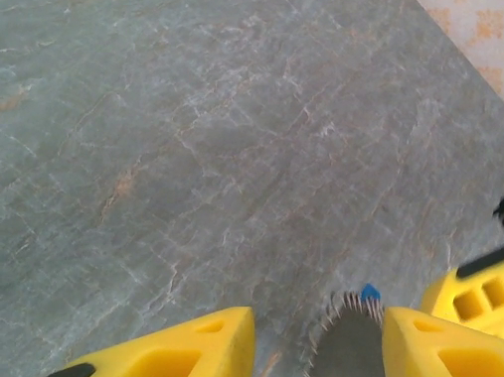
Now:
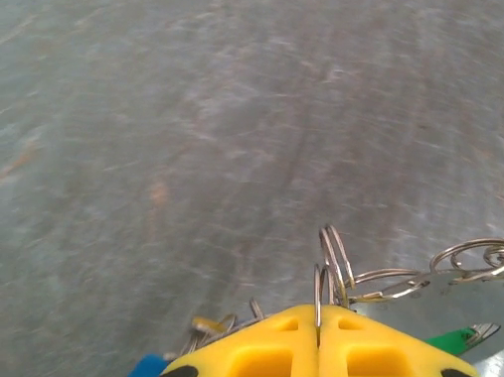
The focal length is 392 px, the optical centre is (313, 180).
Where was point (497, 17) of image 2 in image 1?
[488, 131]
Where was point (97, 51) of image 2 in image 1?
[121, 25]
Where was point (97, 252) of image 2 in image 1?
[45, 221]
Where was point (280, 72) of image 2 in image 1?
[280, 111]
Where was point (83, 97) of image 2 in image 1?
[89, 65]
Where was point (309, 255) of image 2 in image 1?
[237, 294]
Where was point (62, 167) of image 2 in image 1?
[43, 126]
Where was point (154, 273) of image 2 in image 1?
[90, 260]
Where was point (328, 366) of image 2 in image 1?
on the gripper
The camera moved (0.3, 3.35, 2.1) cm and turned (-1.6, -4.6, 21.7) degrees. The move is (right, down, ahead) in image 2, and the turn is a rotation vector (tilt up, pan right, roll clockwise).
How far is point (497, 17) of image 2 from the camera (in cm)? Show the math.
Match in image 1: (488, 131)
Lens distortion: small
Corrected for the turn = (488, 131) rotated by (1.6, 4.6, -21.7) degrees = (493, 48)
Disparity in y = 48 - 17 = 31 px
Pixels from centre = 48 - 180 = -132 px
Depth = (focal length * move down - pixels from centre * move ahead) / disparity = (392 * 3.35 - (-132) * 2.1) / 31 = (1313.2 - (-277.2)) / 31 = 1590.4 / 31 = 51.3 cm
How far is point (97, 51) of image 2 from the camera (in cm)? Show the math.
Match in image 1: (121, 25)
Lens distortion: small
Corrected for the turn = (121, 25) rotated by (1.6, 4.6, -21.7) degrees = (113, 93)
Disparity in y = 93 - 51 = 42 px
Pixels from centre = 93 - 180 = -87 px
Depth = (focal length * move down - pixels from centre * move ahead) / disparity = (392 * 3.35 - (-87) * 2.1) / 42 = (1313.2 - (-182.7)) / 42 = 1495.9 / 42 = 35.6 cm
